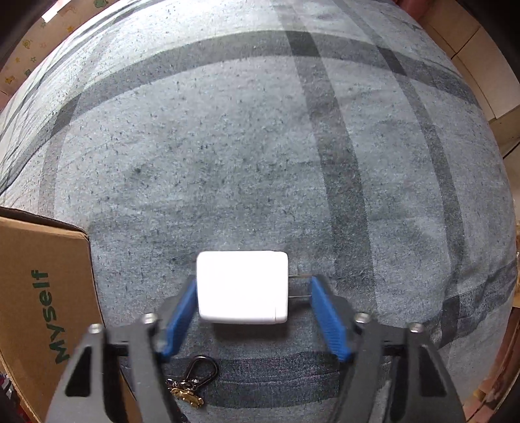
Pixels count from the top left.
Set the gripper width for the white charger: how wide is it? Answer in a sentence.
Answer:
From the image, the width of the white charger is estimated at 49 millimetres.
